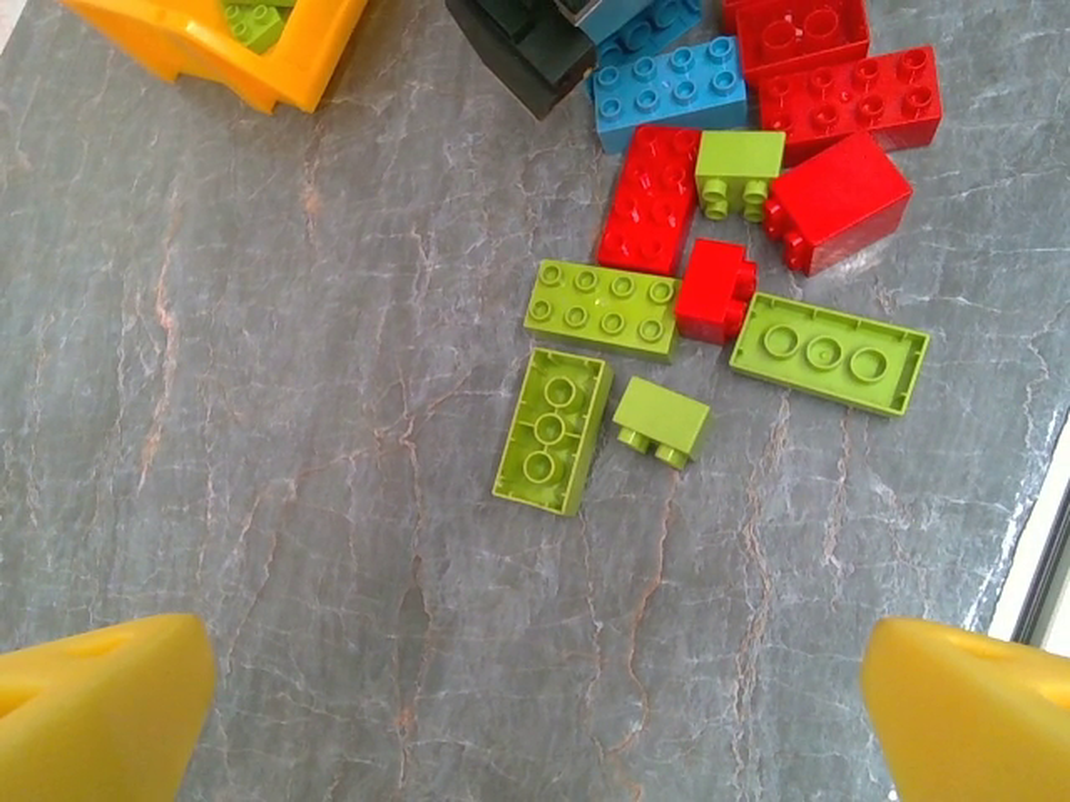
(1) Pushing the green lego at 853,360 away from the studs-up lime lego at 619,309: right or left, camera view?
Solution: Right.
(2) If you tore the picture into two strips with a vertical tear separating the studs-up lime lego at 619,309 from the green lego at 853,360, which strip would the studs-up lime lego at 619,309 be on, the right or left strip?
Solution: Left.
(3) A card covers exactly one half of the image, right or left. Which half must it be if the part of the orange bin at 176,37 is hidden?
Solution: Left.
